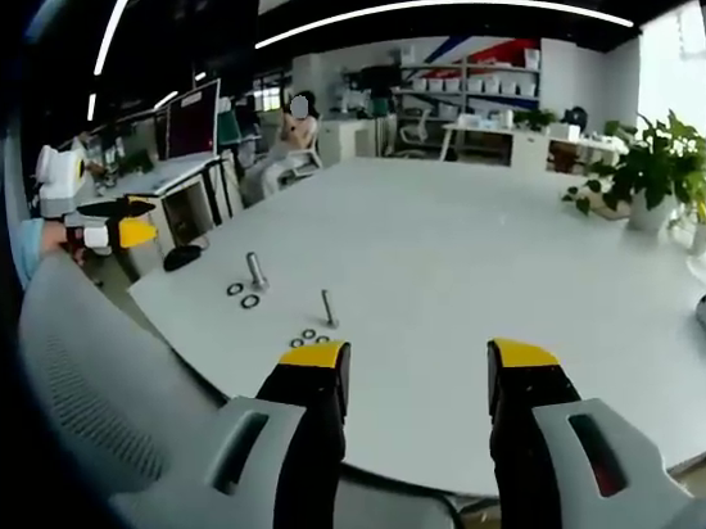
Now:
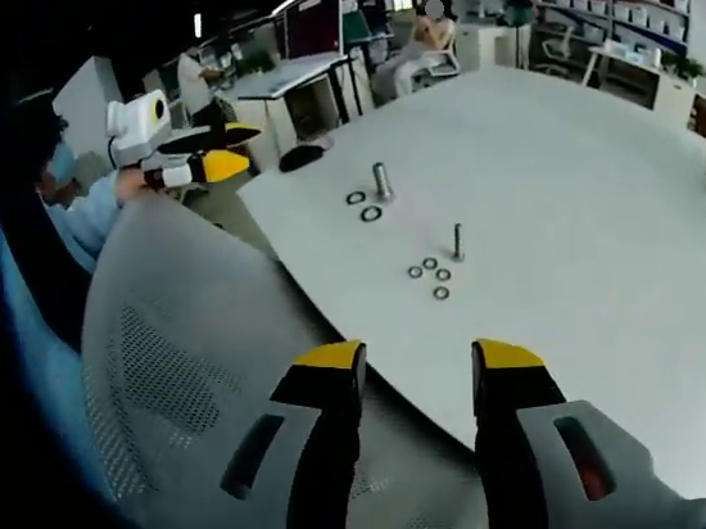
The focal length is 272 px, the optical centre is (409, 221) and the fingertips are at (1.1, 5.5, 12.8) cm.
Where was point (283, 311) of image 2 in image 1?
[186, 390]
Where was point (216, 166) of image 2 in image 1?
[129, 231]
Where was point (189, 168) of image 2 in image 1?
[106, 230]
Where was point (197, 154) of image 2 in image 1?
[113, 218]
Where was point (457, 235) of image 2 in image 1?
[326, 301]
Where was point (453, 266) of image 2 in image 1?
[330, 332]
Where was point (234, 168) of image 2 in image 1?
[144, 236]
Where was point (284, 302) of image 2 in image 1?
[185, 384]
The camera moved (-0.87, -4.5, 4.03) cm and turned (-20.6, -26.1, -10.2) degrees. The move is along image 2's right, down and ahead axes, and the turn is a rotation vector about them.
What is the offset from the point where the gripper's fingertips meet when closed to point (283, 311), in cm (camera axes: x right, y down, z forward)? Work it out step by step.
Match in image 1: (186, 390)
Lens distortion: too large to triangulate
Estimated depth: about 30.1 cm
Right of the camera: about -15.8 cm
Down from the camera: about 11.2 cm
From the fingertips = (right, down, depth) - fingertips = (-15.8, 11.2, 30.1) - (1.1, 5.5, 12.8) = (-16.9, 5.7, 17.3) cm
If I closed now, would that point be between the fingertips? no
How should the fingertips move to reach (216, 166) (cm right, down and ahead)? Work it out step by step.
Match in image 1: (129, 231)
Lens distortion: too large to triangulate
Estimated depth: about 21.2 cm
Right of the camera: about -18.8 cm
Down from the camera: about -5.4 cm
From the fingertips = (right, down, depth) - fingertips = (-18.8, -5.4, 21.2) - (1.1, 5.5, 12.8) = (-19.9, -10.9, 8.4) cm
If I closed now, would that point be between the fingertips? no
